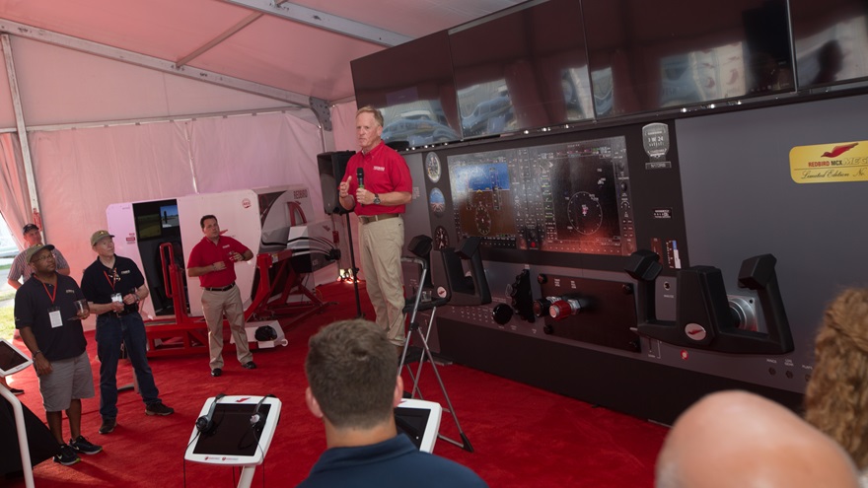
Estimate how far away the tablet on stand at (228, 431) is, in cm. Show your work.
Endpoints: (193, 429), (276, 429)
True size ≈ 33.5 cm
Size in pixels = 276 - 193 = 83 px
Focal length ≈ 740 px
Distance = focal length × true size / size in pixels = 740 × 33.5 / 83 = 298.7 cm
